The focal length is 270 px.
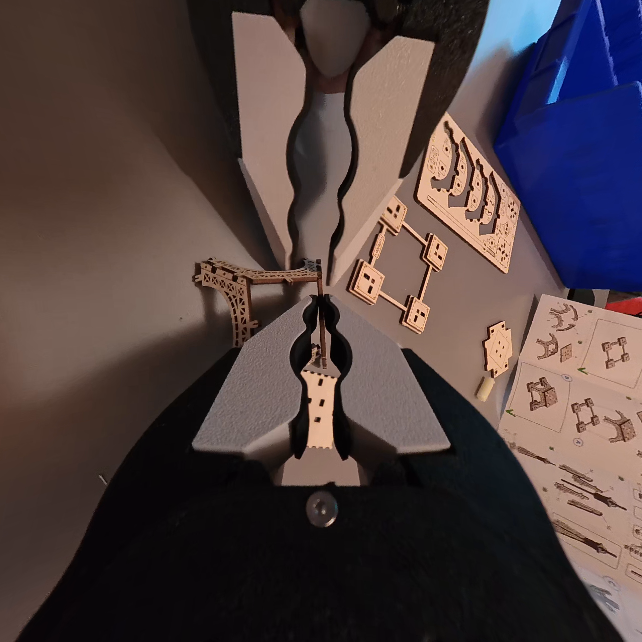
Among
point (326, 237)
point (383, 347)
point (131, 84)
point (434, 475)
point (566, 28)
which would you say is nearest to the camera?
point (434, 475)

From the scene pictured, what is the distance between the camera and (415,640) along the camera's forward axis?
0.037m

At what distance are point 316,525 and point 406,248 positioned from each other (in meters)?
0.206

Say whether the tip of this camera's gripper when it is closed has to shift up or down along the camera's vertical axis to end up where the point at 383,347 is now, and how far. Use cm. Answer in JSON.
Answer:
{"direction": "down", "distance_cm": 2.4}

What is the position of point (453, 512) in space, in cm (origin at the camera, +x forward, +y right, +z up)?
(4.9, 2.4, -3.5)

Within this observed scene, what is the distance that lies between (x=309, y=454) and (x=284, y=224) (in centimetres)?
14.1

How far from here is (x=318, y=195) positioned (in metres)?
0.172

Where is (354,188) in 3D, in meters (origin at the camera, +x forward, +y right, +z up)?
(0.116, 0.015, 0.057)

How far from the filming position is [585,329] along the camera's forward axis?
315mm

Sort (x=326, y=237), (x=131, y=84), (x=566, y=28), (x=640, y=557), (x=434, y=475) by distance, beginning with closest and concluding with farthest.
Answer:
(x=434, y=475) < (x=131, y=84) < (x=326, y=237) < (x=640, y=557) < (x=566, y=28)

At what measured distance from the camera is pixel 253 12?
0.086 m

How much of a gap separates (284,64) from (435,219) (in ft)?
0.596

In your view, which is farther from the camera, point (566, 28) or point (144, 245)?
point (566, 28)

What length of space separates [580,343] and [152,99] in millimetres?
443

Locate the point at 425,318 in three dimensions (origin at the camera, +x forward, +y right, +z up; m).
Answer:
(0.225, 0.087, 0.002)

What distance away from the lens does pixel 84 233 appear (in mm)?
112

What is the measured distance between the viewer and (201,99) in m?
0.134

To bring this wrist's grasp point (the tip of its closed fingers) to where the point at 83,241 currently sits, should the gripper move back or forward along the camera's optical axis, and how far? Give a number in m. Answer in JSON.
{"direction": "back", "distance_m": 0.041}

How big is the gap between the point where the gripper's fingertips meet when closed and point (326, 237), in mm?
47

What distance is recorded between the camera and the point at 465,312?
0.868 ft

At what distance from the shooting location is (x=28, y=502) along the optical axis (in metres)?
0.106

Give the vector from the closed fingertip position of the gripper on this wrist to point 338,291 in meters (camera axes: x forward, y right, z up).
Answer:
(0.030, 0.012, 0.005)

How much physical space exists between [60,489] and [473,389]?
313 millimetres

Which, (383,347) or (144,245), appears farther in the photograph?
(144,245)

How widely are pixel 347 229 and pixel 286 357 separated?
0.231 feet

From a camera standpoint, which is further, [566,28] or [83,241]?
[566,28]

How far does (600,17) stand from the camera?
289mm
